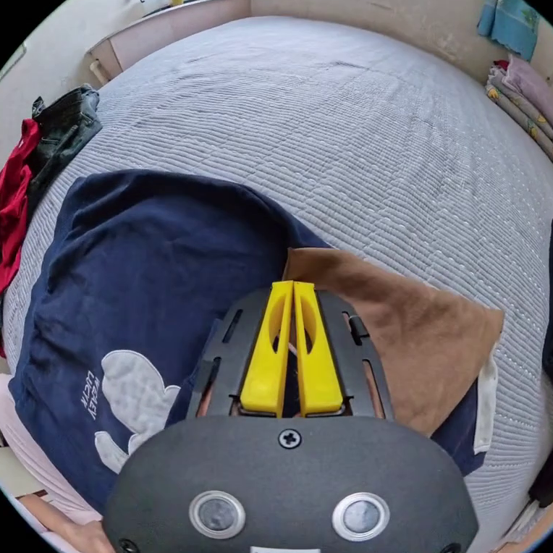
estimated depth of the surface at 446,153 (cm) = 20
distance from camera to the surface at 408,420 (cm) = 10
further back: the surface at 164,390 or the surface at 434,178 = surface at 434,178
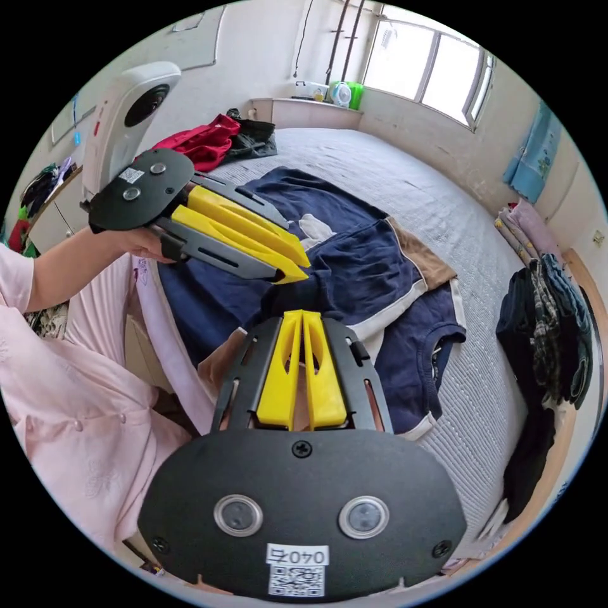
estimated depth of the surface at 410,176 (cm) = 67
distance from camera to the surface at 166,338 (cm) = 21
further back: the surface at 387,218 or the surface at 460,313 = surface at 387,218
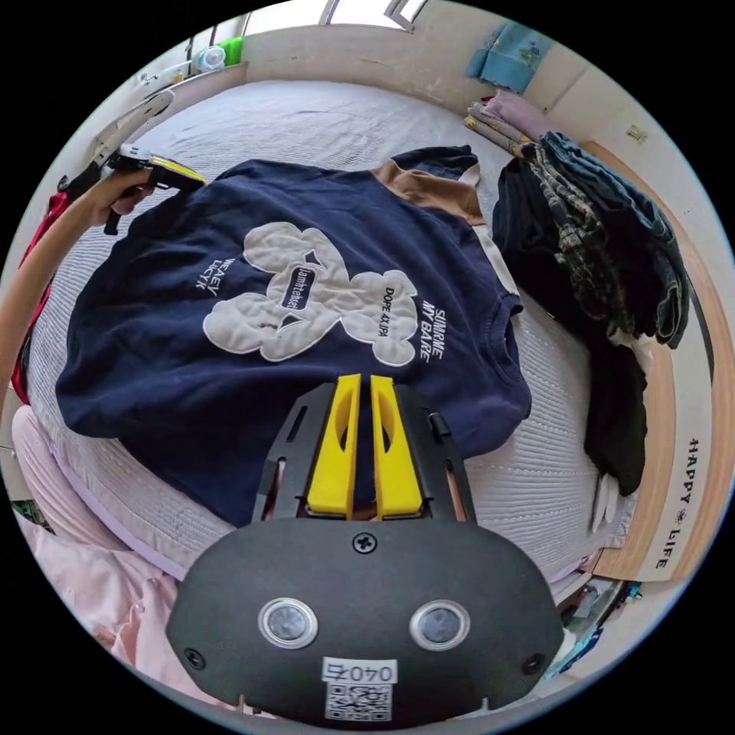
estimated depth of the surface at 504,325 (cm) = 21
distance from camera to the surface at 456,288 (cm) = 22
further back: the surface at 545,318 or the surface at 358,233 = surface at 545,318
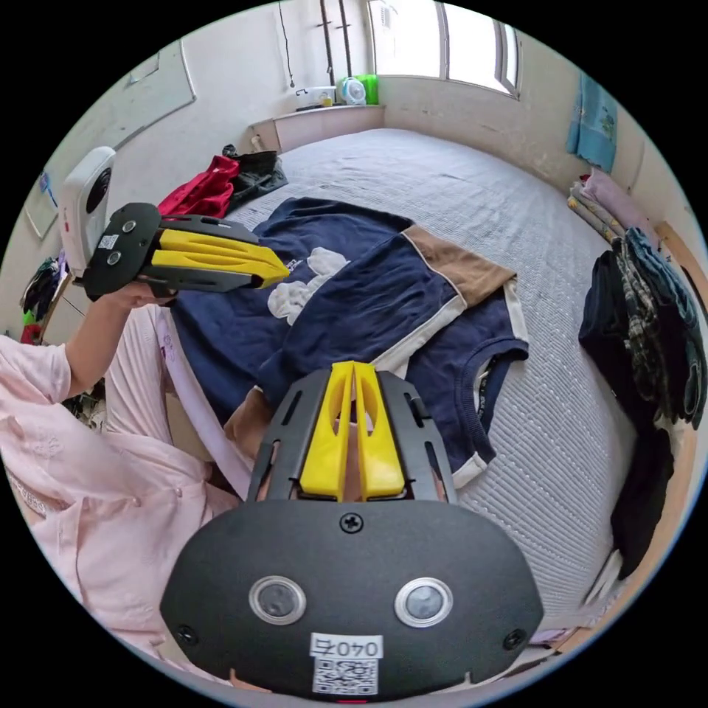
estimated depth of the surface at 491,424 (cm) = 22
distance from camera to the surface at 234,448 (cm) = 24
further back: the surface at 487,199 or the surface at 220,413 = surface at 487,199
